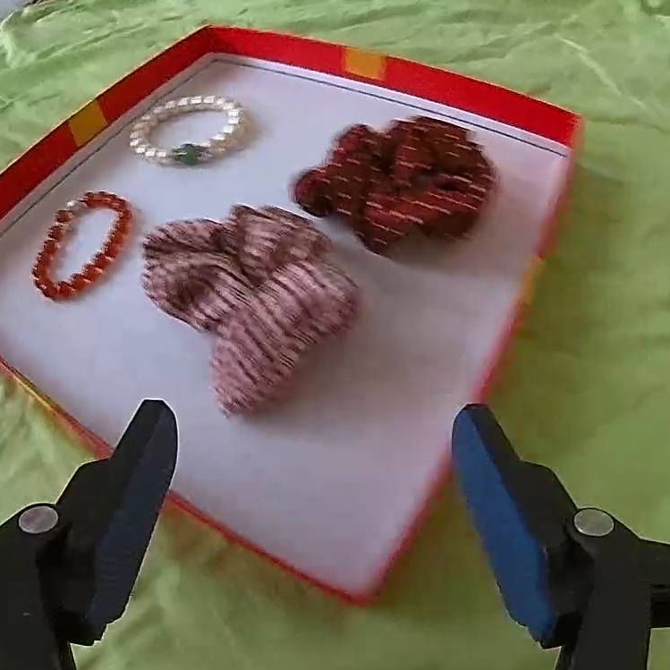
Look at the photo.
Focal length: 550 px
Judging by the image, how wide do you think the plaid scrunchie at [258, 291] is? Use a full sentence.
The estimated width of the plaid scrunchie at [258, 291] is 2.5 inches.

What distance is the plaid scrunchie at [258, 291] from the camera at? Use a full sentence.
The scene depth at the plaid scrunchie at [258, 291] is 8.1 inches.

